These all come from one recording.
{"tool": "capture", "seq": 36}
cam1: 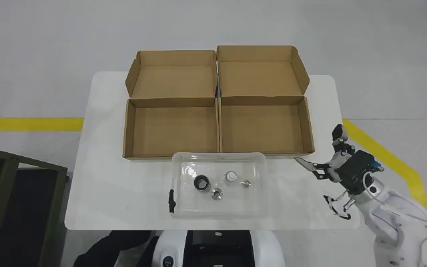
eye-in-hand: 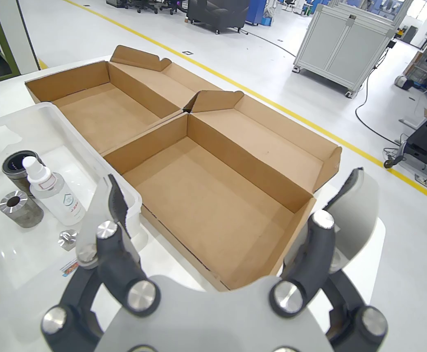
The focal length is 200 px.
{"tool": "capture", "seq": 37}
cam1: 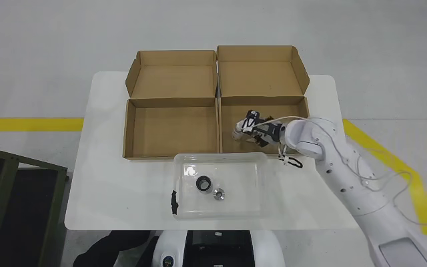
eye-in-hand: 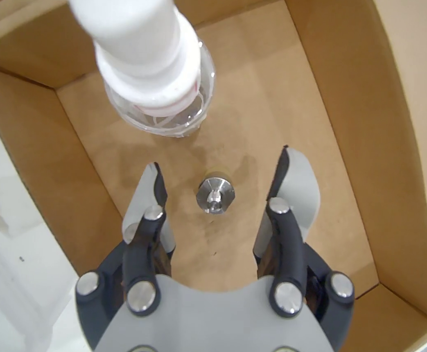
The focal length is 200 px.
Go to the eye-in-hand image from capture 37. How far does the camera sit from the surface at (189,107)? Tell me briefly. Somewhere near 6.9 centimetres.
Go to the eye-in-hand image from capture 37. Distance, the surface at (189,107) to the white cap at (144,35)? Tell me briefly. Looks like 3.6 centimetres.
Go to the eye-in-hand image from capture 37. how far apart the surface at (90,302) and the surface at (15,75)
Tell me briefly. Straight line: 14.1 centimetres.
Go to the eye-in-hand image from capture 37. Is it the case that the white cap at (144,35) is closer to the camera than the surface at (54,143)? yes
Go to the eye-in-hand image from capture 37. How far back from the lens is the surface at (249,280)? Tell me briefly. 19.0 centimetres from the camera.
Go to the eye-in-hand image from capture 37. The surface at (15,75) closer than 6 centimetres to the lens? no
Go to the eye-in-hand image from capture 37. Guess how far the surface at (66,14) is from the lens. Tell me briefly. About 9.2 centimetres from the camera.
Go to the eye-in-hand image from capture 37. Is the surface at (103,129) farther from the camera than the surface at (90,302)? yes
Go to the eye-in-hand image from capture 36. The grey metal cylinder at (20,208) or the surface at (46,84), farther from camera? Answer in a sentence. I'd go with the surface at (46,84).
